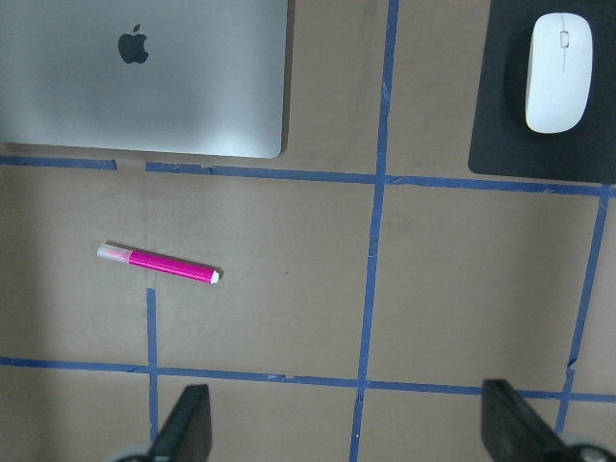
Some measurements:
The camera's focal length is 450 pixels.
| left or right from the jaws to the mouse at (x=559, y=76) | Right. |
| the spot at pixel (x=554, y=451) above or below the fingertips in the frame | Below. |
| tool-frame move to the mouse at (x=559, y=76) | Right: 21.9 cm, up: 17.6 cm, forward: 27.9 cm. |
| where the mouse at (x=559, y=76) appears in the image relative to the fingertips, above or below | Above. |
